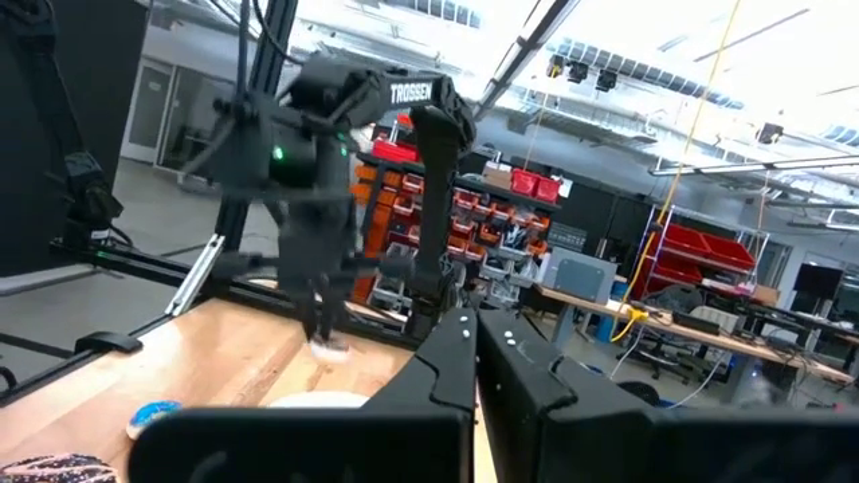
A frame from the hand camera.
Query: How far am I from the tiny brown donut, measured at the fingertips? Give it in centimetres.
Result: Approximately 34.6 cm
